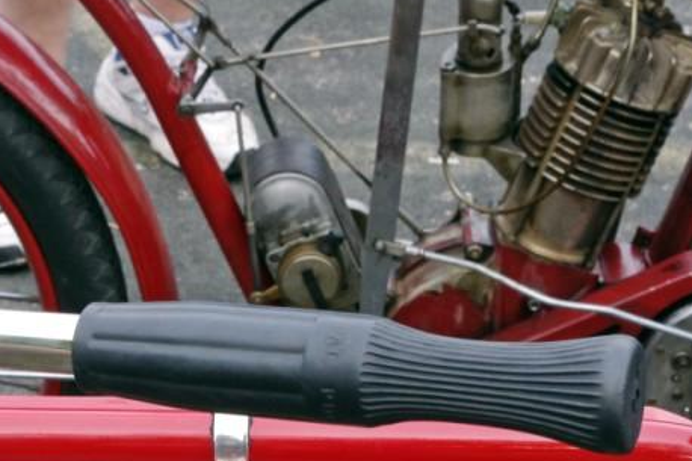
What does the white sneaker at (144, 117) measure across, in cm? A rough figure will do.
10 cm

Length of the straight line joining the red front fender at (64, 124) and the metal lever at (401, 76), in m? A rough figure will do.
0.26 m

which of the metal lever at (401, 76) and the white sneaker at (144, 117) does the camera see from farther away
the white sneaker

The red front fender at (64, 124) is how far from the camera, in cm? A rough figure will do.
218 cm

